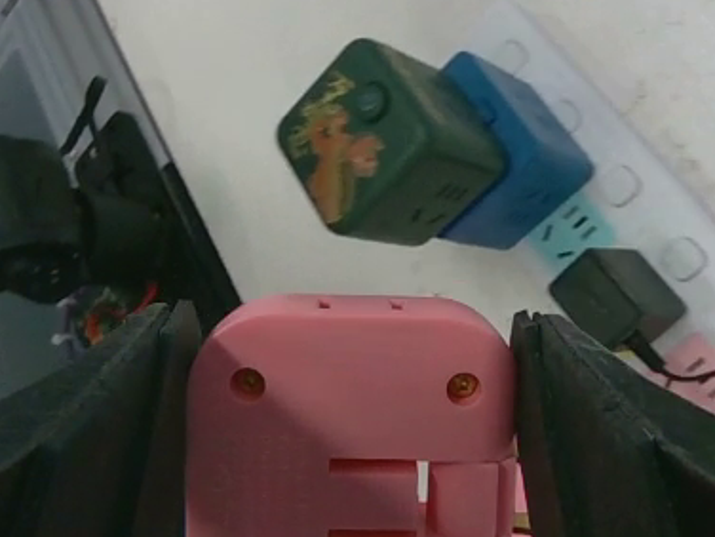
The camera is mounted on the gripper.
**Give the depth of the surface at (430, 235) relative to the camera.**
The distance between the lens and the surface at (430, 235) is 0.330 metres.

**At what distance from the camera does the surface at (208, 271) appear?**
From the lens, the surface at (208, 271) is about 0.541 metres away.

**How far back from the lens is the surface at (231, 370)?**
Measured from the camera, the surface at (231, 370) is 0.139 metres away.

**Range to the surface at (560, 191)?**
The distance from the camera to the surface at (560, 191) is 0.355 metres.

